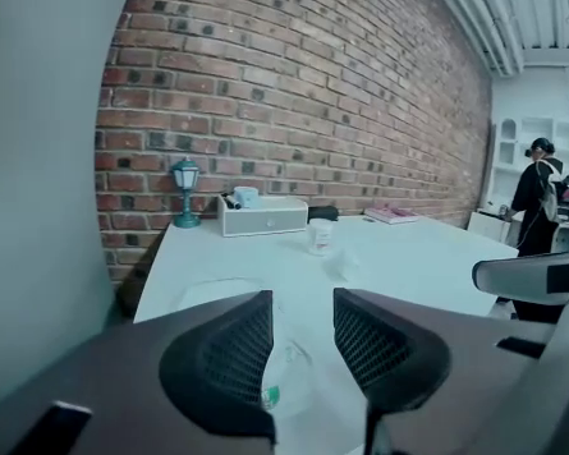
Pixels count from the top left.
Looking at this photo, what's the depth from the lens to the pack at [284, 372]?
18.7 cm

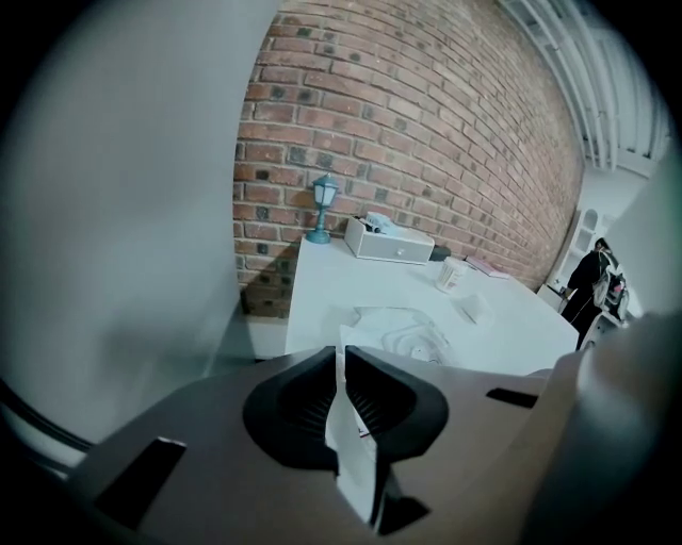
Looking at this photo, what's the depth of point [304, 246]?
41.3 cm

